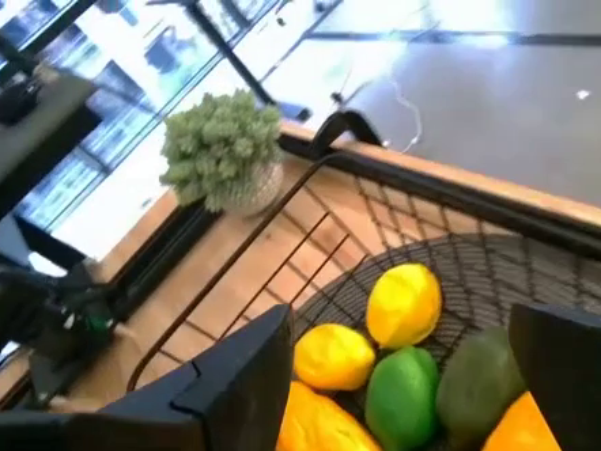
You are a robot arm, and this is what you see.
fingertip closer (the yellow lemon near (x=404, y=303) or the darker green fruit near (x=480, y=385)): the darker green fruit
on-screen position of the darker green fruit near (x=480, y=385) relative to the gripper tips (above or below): below
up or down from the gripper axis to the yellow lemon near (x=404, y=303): down
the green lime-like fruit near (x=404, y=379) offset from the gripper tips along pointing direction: 14.3 cm
